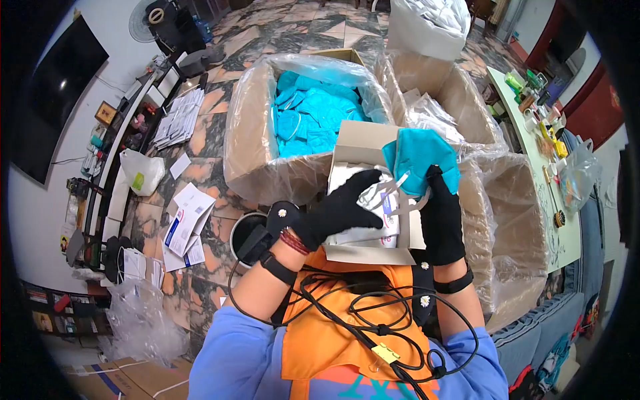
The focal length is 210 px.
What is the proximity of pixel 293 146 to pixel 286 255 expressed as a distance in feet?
1.65

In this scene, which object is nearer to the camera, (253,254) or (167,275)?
(253,254)

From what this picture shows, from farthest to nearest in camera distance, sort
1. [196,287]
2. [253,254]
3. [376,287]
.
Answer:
1. [196,287]
2. [376,287]
3. [253,254]

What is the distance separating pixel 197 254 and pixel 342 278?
38.05 inches

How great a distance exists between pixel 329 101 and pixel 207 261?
1048 millimetres

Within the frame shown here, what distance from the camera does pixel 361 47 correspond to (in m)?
1.44

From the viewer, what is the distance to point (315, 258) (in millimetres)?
516

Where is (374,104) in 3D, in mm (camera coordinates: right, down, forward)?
(192, -329, 669)

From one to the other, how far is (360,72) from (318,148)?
342 mm

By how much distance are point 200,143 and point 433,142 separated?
4.798 ft

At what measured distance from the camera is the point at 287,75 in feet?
2.63

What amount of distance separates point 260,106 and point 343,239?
532 millimetres

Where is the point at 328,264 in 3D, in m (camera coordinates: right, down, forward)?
(0.018, 0.176, 0.512)

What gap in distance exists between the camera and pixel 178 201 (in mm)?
1016

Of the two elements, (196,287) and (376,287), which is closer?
(376,287)

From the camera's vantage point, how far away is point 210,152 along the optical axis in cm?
124.8

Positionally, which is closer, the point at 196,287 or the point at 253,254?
the point at 253,254

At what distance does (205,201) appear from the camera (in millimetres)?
1083

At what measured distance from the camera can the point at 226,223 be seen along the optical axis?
1094mm

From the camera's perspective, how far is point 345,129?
515mm

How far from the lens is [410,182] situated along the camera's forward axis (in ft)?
0.99

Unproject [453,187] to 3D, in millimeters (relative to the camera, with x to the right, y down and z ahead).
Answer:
(216, -13, 283)

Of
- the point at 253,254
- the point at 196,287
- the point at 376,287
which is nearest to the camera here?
the point at 253,254
